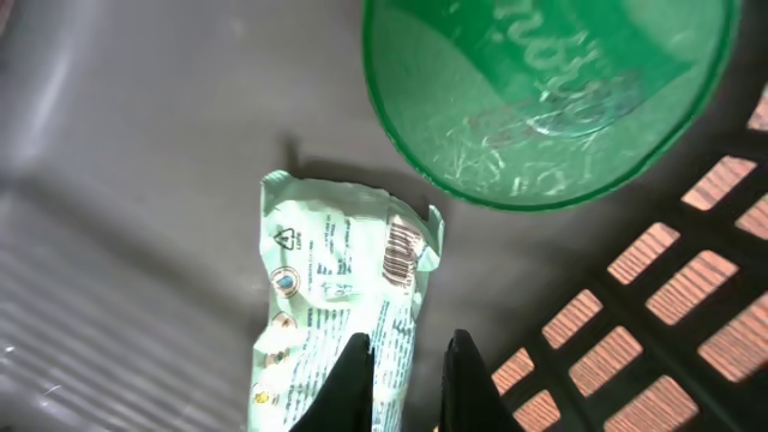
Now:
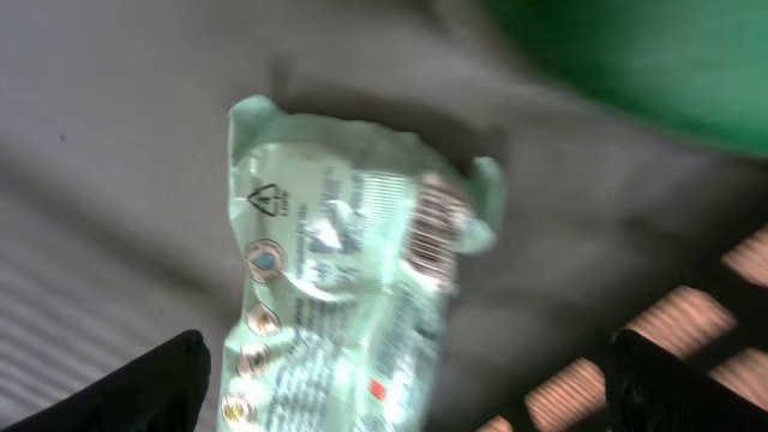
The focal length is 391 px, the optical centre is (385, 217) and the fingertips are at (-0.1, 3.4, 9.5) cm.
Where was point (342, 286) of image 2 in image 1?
[340, 297]
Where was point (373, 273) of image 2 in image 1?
[361, 287]
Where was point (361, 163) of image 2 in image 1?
[351, 212]
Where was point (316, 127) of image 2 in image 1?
[318, 188]
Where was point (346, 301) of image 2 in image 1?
[343, 308]
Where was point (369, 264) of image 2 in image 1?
[358, 281]
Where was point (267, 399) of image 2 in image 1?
[286, 387]
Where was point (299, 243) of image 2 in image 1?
[309, 268]
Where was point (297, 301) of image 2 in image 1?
[308, 310]
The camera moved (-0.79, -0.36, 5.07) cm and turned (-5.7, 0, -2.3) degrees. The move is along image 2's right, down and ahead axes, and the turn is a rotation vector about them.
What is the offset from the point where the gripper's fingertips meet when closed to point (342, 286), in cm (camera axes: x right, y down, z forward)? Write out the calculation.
Match in image 1: (340, 297)
Lens distortion: small
Corrected for the turn = (340, 297) rotated by (5.7, 0, 2.3) degrees = (338, 255)
Shift in y = 255 - 286 = -31 px
Pixels from centre = 255 - 217 = 38 px
Depth = (focal length * move down - pixels from centre * move ahead) / shift = (391 * (-0.36) - 38 * 5.07) / (-31) = (-140.76 - 192.66) / (-31) = -333.42 / (-31) = 10.8 cm
Right of the camera = (x - centre x) * depth / focal length = (342 - 385) * 10.8 / 391 = -1.2 cm
Down from the camera = (y - centre y) * depth / focal length = (286 - 217) * 10.8 / 391 = 1.9 cm
From the fingertips = (right, down, depth) - fingertips = (-1.2, 1.9, 10.8) - (-0.1, 3.4, 9.5) = (-1.1, -1.5, 1.3) cm
Between the fingers? no
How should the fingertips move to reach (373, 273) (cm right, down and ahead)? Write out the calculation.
Match in image 1: (361, 287)
Lens distortion: small
Corrected for the turn = (361, 287) rotated by (5.7, 0, 2.3) degrees = (359, 246)
Shift in y = 246 - 273 = -27 px
Pixels from centre = 246 - 217 = 29 px
Depth = (focal length * move down - pixels from centre * move ahead) / shift = (391 * (-0.36) - 29 * 5.07) / (-27) = (-140.76 - 147.03) / (-27) = -287.79 / (-27) = 10.7 cm
Right of the camera = (x - centre x) * depth / focal length = (373 - 385) * 10.7 / 391 = -0.3 cm
Down from the camera = (y - centre y) * depth / focal length = (273 - 217) * 10.7 / 391 = 1.5 cm
From the fingertips = (right, down, depth) - fingertips = (-0.3, 1.5, 10.7) - (-0.1, 3.4, 9.5) = (-0.2, -1.9, 1.2) cm
Between the fingers? no
